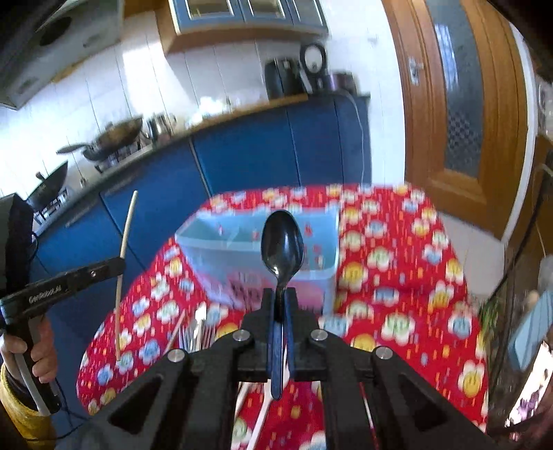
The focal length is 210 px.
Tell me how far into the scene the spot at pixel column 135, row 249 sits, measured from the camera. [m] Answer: 0.672
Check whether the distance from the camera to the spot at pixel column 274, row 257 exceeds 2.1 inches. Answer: Yes.
